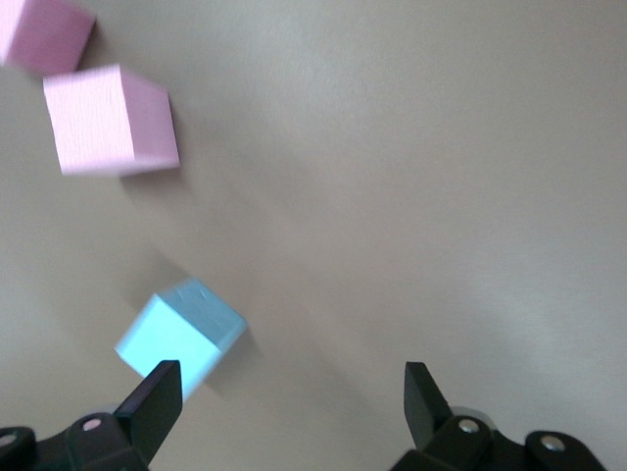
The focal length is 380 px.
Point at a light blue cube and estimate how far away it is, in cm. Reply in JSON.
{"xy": [186, 324], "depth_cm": 27.5}
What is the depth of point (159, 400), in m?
0.130
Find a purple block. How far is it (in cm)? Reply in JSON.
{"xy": [110, 115], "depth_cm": 25.9}
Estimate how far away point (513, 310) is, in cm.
29.9
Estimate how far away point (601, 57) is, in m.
0.266
